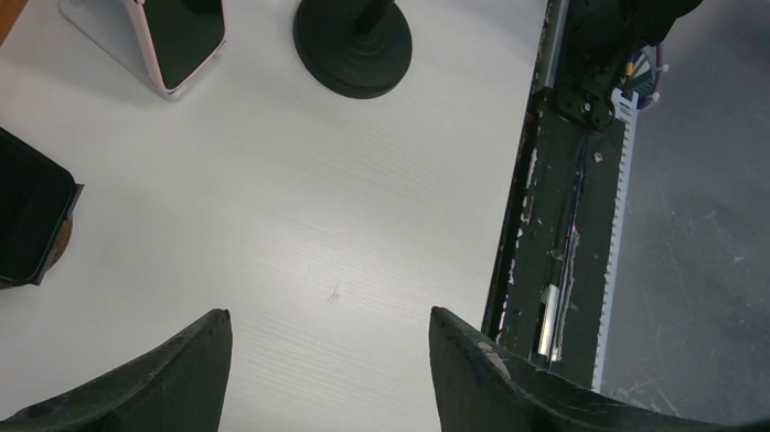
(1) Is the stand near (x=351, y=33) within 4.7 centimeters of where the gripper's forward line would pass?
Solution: No
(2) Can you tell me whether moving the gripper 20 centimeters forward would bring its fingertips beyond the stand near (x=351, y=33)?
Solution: No
